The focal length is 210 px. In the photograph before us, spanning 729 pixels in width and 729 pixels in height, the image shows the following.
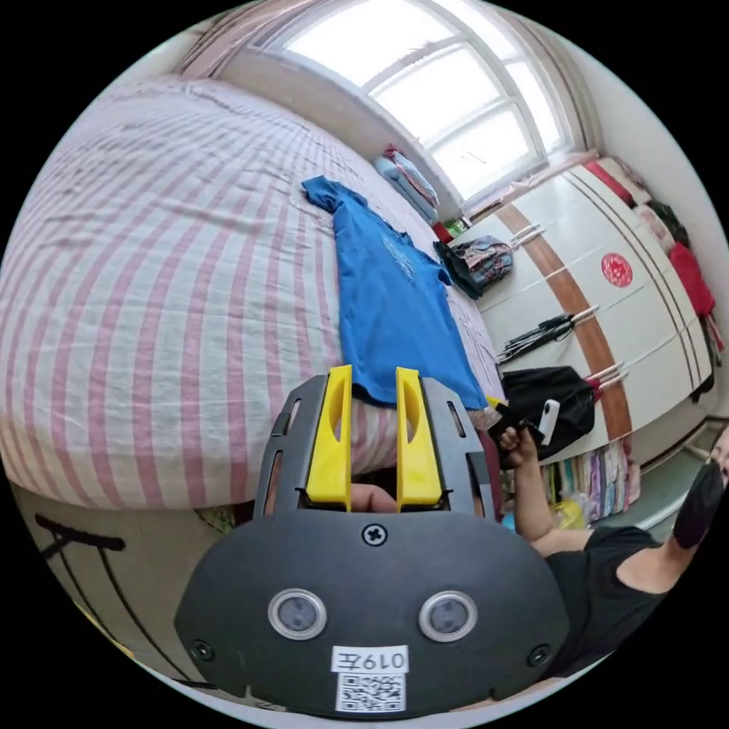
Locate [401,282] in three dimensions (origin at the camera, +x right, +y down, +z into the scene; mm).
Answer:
(109, -283, 645)

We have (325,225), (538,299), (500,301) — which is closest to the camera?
(325,225)

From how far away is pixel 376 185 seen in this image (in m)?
1.184

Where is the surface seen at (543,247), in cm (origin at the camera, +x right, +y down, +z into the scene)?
(220.8, -153.7, 186.0)

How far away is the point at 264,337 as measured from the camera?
0.852 feet

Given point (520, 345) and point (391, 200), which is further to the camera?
point (520, 345)

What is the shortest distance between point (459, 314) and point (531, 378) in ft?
4.216

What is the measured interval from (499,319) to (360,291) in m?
2.487

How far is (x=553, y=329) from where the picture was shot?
173.2 centimetres

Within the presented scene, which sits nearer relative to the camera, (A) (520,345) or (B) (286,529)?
(B) (286,529)

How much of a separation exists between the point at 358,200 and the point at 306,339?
795 mm

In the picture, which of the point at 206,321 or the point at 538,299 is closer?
the point at 206,321

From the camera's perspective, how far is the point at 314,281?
1.245 ft

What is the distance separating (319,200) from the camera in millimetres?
501

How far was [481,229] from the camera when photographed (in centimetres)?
251.0

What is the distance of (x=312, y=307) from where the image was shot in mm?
343

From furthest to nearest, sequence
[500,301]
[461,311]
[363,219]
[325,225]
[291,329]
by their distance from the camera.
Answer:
[500,301]
[461,311]
[363,219]
[325,225]
[291,329]

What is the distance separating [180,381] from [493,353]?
1709 mm

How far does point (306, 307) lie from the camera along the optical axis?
0.333 m

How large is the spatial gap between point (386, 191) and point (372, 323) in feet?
5.075

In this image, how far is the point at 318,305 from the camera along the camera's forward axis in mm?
356

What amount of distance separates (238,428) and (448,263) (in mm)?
1532

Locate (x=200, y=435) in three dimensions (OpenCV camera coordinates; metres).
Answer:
(-0.166, 0.064, 0.169)
